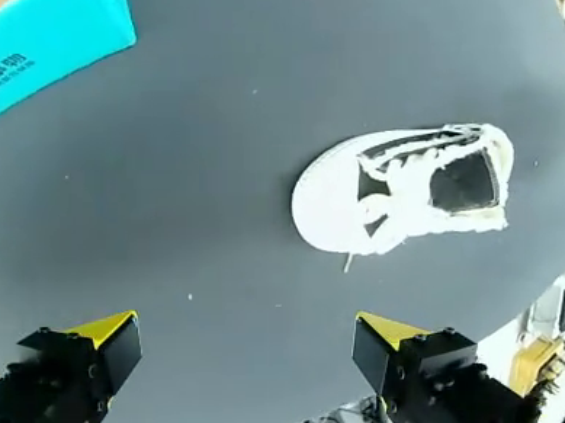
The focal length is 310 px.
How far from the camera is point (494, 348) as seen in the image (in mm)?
1406

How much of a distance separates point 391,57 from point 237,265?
0.271 metres

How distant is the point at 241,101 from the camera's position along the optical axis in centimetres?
26.8

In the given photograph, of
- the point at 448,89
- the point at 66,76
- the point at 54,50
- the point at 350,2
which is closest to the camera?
the point at 54,50

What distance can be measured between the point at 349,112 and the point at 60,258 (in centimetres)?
33.4

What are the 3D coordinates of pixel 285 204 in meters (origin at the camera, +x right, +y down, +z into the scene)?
(0.003, -0.007, 0.290)

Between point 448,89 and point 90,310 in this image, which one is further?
point 448,89

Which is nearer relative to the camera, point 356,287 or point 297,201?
point 297,201

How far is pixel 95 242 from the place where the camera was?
0.263 metres

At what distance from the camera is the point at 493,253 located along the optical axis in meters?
0.351

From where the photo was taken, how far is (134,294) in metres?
0.277

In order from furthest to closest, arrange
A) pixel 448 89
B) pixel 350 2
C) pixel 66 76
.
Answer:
1. pixel 448 89
2. pixel 350 2
3. pixel 66 76

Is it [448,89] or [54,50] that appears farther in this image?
[448,89]

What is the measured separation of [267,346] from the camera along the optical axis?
1.018 ft

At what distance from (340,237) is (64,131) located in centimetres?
28.3

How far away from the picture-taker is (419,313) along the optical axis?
34.0 cm

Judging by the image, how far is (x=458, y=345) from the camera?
0.232ft

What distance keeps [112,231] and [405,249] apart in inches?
12.12

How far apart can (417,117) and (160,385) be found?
1.378 feet

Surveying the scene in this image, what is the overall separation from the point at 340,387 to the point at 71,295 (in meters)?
0.337

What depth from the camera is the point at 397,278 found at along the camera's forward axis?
1.065 ft

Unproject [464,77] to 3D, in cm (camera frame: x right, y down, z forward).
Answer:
(22.9, -16.1, 30.5)

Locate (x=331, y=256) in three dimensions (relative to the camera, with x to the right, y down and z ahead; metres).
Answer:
(0.050, 0.045, 0.307)
